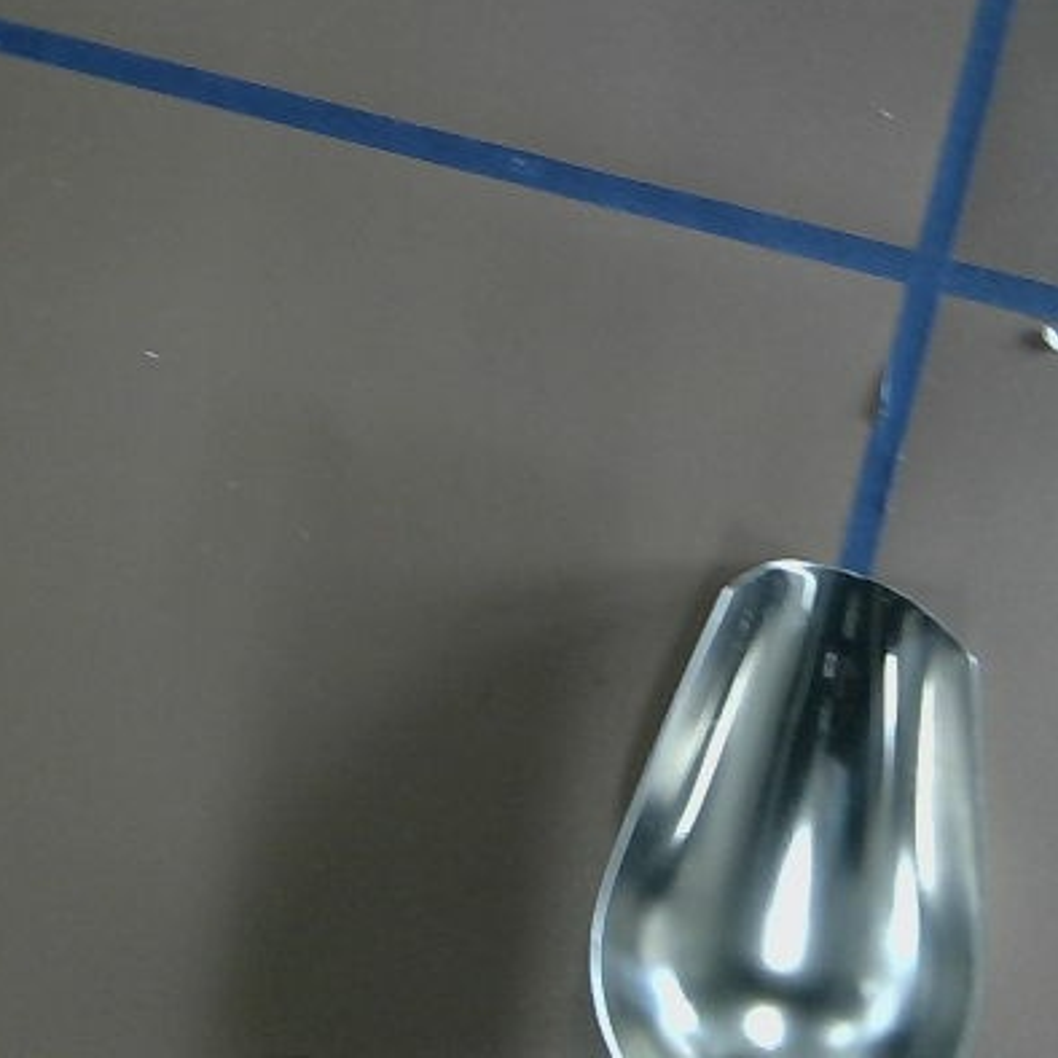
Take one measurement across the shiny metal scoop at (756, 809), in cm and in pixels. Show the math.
Actual span ≈ 9.6 cm
Edge pixels: (629, 809), (978, 809)
Span in pixels = 978 - 629 = 349 px
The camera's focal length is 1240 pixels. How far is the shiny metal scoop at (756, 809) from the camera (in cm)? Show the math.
Depth = focal length × actual span / span in pixels = 1240 × 9.6 / 349 = 34.1 cm
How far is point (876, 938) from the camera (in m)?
0.328
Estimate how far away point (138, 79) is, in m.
0.375
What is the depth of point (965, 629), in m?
0.355
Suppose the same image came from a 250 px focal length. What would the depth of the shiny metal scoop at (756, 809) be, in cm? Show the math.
Depth = focal length × actual span / span in pixels = 250 × 9.6 / 349 = 6.9 cm
